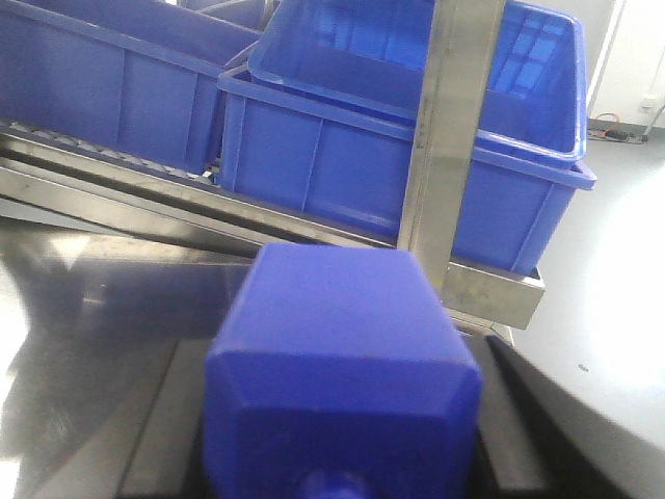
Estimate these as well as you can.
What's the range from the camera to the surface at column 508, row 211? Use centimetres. 64.3 centimetres
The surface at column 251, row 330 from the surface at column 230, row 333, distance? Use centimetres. 0.3 centimetres
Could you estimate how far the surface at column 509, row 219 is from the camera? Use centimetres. 64.8 centimetres
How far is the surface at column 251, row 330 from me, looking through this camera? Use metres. 0.078 metres
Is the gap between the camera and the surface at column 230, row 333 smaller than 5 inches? Yes
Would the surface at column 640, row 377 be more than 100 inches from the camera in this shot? No
